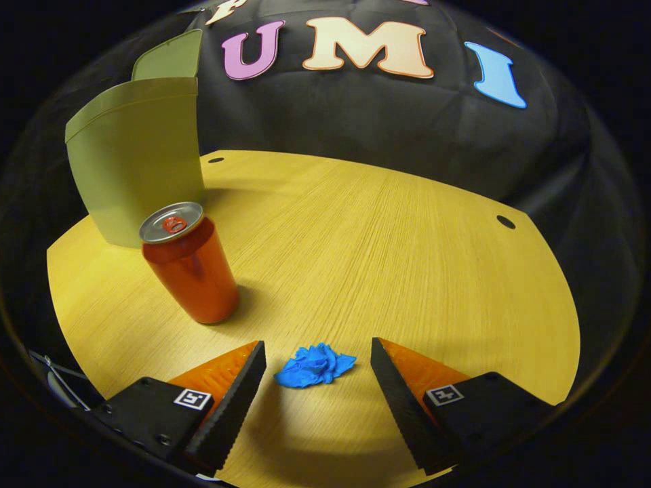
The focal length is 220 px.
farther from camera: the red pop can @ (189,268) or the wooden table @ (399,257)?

The more distant is the wooden table.

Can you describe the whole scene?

A red can, a crumpled blue item and an upright olive-green panel are on a wood-grain table. Behind the table is a dark backdrop with large colorful letters on it, including a U, an M and an I. Two black and orange gripper fingers reach in from the bottom of the view, on either side of the blue item.

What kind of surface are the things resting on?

They are resting on a light, yellowish tabletop with a wood grain.

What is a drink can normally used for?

It is normally used to hold a drink, such as soda, and to drink it from.

